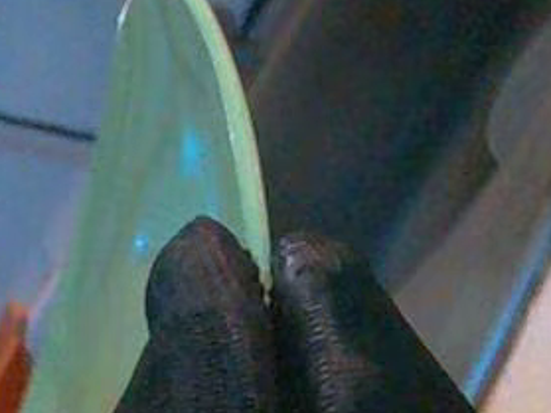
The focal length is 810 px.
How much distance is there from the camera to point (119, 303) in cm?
22.6

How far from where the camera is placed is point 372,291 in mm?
84

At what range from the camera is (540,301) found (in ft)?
0.596

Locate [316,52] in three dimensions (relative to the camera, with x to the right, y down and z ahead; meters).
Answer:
(0.028, -0.110, 0.581)

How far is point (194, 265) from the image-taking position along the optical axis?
0.281 feet

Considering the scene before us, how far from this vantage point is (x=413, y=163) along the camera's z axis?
59.7 cm

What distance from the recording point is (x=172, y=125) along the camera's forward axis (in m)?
0.184

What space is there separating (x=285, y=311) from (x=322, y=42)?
51.6 cm

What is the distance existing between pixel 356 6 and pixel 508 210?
407mm

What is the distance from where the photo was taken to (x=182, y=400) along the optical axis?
6.7 centimetres

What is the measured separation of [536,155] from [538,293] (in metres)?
0.044

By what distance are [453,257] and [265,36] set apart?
43.4 centimetres

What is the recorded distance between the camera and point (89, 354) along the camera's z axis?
24.1cm

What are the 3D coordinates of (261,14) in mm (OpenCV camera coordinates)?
(-13, -154, 652)

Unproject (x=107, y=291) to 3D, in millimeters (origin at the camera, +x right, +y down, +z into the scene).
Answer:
(-50, 26, 233)

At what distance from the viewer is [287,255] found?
9.0 centimetres

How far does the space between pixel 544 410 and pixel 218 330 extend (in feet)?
0.364
